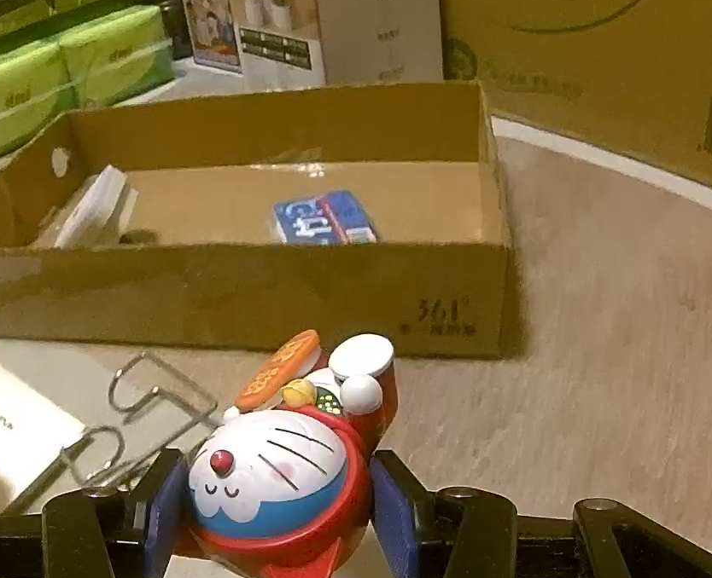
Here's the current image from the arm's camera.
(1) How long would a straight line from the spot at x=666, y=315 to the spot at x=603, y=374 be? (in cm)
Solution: 6.4 cm
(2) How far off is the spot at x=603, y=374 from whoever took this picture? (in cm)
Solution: 29.4 cm
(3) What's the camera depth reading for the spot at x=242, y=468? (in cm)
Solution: 11.6 cm
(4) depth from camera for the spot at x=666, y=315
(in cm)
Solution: 32.3 cm
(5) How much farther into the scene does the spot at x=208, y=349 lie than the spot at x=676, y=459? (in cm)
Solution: 8.0 cm
